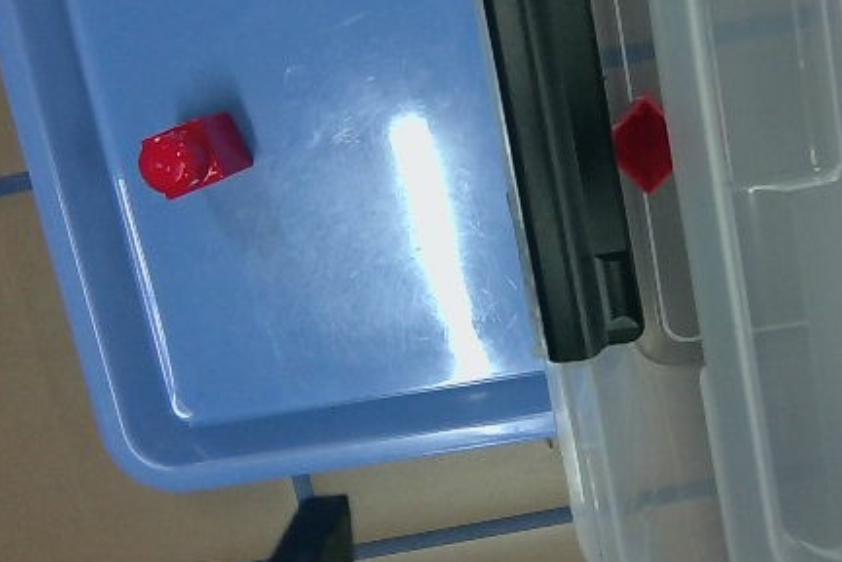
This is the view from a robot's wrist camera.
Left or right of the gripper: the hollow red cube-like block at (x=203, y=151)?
Left
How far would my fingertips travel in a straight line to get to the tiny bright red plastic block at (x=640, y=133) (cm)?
24.8 cm
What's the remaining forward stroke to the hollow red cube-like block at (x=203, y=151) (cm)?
26.8 cm
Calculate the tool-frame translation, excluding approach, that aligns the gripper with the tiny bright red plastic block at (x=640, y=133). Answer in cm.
Right: 2.4 cm / up: 5.3 cm
